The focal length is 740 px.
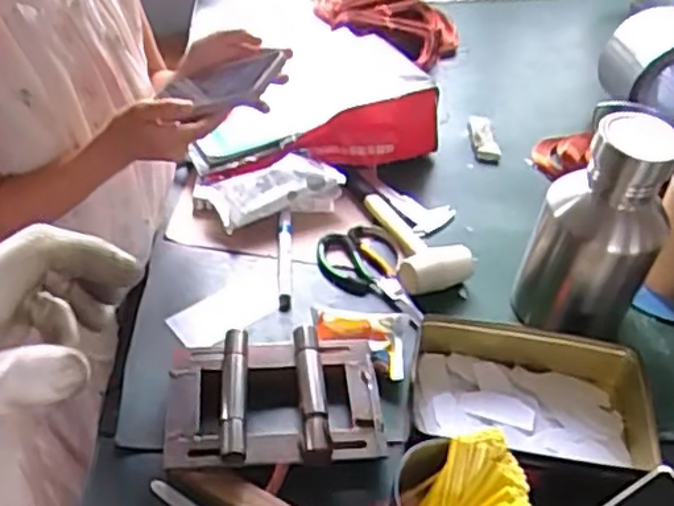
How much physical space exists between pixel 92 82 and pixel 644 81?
2.632ft

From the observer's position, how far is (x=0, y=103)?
0.679 m

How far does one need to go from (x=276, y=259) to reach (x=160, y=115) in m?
0.282

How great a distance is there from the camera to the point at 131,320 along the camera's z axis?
31.48 inches

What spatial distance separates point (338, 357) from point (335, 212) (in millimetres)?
270

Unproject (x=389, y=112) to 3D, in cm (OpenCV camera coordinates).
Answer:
(7.1, -18.7, 98.7)

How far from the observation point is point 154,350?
0.772 m

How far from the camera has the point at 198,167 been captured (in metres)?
0.993

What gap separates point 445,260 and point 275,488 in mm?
337

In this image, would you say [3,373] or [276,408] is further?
[276,408]

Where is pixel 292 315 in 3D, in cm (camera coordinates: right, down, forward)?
(-5.1, 7.0, 83.5)

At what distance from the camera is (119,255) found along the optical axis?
35.4cm

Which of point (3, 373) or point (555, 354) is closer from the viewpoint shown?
point (3, 373)

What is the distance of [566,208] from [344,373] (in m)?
0.296

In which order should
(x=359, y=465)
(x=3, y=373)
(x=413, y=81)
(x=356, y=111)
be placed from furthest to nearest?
(x=413, y=81) > (x=356, y=111) > (x=359, y=465) > (x=3, y=373)

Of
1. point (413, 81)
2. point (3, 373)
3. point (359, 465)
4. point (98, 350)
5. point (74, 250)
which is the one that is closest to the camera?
point (3, 373)

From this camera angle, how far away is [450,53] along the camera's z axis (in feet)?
4.578

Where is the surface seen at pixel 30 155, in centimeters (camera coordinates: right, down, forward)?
(-29.8, -9.5, 71.6)

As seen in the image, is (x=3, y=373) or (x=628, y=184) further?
(x=628, y=184)

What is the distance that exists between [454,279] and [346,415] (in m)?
0.239

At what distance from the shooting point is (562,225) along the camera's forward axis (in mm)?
792

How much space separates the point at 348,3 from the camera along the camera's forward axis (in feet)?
4.441

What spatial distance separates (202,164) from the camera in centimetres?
98.9
